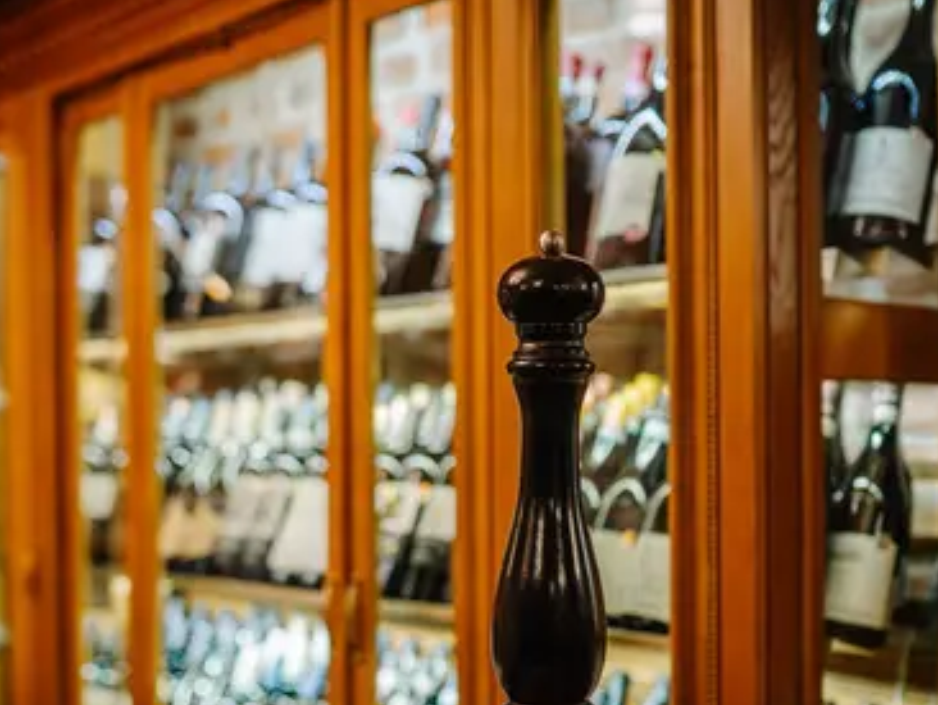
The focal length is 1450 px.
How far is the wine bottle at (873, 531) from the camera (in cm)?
195.2
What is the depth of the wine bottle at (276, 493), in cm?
278.9
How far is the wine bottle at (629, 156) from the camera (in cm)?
201.0
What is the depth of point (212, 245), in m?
2.949
